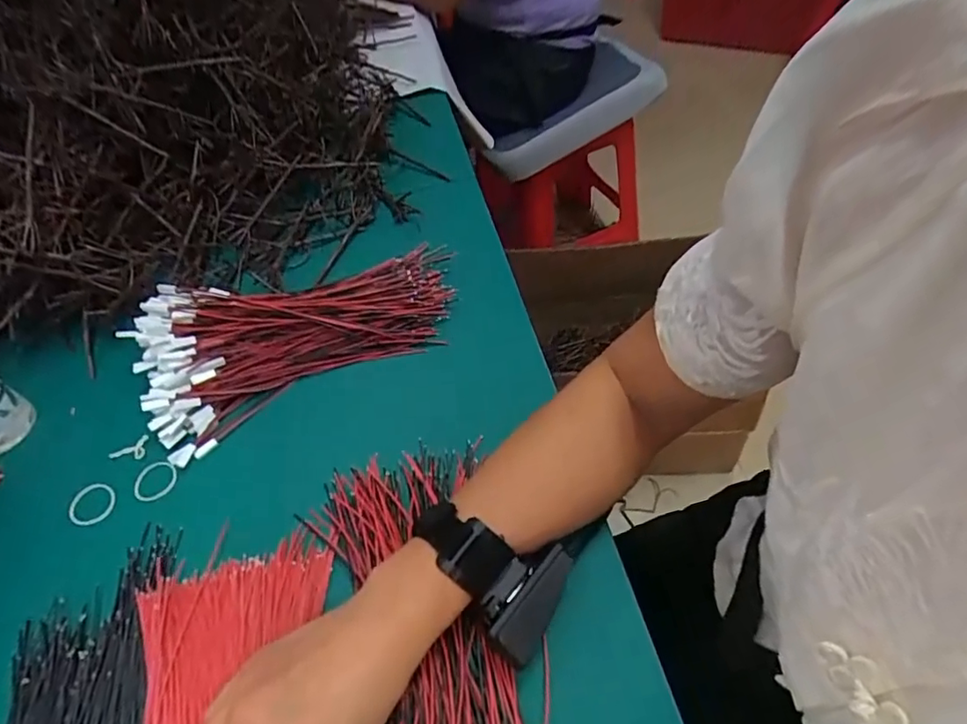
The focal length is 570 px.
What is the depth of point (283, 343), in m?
0.471
